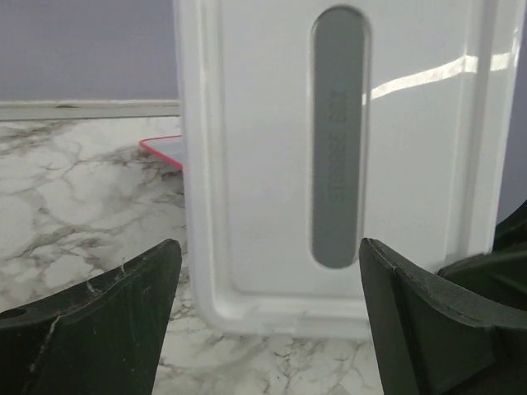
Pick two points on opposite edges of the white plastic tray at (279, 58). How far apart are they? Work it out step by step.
Actual span ≈ 20.1 cm
Edges: (185, 169), (501, 169)
Span in the image = 501 - 185 = 316 px
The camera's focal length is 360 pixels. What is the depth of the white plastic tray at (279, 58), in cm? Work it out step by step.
Depth = focal length * actual span / span in the image = 360 * 20.1 / 316 = 22.9 cm
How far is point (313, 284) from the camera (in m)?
0.254
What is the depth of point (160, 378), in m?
0.482
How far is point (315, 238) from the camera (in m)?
0.247
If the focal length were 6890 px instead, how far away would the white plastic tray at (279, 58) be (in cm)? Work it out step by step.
Depth = focal length * actual span / span in the image = 6890 * 20.1 / 316 = 438.3 cm
